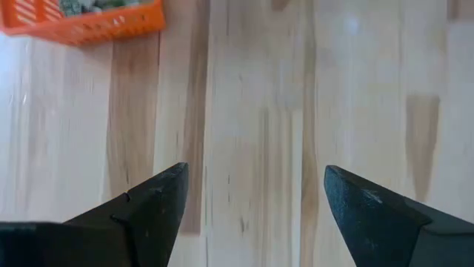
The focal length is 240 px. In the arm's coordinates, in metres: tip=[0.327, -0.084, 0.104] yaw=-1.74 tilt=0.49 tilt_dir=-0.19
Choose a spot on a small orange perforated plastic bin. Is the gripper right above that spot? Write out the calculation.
Small orange perforated plastic bin: pixel (32, 18)
Where the gripper would land: (249, 173)
Offset right in the picture: about -0.161 m
Offset up in the picture: about 0.115 m
Picture right, in the arm's axes = (cos(yaw), sin(yaw)) = (cos(-1.74), sin(-1.74)) = (-0.168, -0.986)
Picture up, in the arm's axes = (-sin(yaw), cos(yaw)) = (0.986, -0.168)
Move = offset right * picture right + offset up * picture up = -0.161 * (-0.168, -0.986) + 0.115 * (0.986, -0.168) = (0.140, 0.139) m
Target = tip + move = (0.327, -0.084) + (0.140, 0.139) = (0.467, 0.055) m
Length of the move = sqrt(0.140^2 + 0.139^2) = 0.197 m
Lined up (within 0.02 m)? 0.197 >= 0.02, so no
